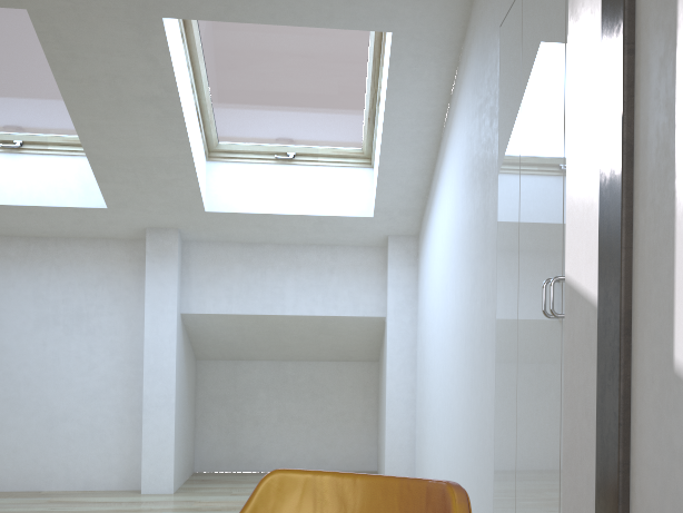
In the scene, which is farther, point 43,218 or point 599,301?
point 43,218

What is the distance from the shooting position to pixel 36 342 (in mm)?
6764

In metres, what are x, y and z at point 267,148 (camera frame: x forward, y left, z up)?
(6.46, 0.46, 0.68)

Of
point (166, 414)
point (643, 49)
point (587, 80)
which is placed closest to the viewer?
point (643, 49)

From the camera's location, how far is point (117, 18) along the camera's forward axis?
4.81 metres

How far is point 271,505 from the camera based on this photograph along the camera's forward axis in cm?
229

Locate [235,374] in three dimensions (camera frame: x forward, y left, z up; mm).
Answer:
(7602, 792, -893)

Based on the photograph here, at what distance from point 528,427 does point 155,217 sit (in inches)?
156

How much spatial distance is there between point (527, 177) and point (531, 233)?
203mm

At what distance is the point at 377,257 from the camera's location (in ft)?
22.4

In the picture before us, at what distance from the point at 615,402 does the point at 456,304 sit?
3.27 m

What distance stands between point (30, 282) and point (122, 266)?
584 mm

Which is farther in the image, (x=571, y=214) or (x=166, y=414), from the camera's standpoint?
(x=166, y=414)

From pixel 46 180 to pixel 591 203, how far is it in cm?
514

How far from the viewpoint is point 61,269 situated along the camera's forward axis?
6.80 metres

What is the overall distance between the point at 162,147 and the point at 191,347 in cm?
202

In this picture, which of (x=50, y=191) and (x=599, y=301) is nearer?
(x=599, y=301)

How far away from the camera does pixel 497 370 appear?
3700 millimetres

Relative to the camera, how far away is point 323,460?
7.56 m

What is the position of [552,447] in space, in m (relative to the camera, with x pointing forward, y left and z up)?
(2.75, -0.60, -0.55)

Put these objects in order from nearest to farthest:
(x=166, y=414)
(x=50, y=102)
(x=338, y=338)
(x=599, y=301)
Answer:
1. (x=599, y=301)
2. (x=50, y=102)
3. (x=166, y=414)
4. (x=338, y=338)

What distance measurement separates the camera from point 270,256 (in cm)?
683

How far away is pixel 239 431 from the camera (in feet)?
24.8
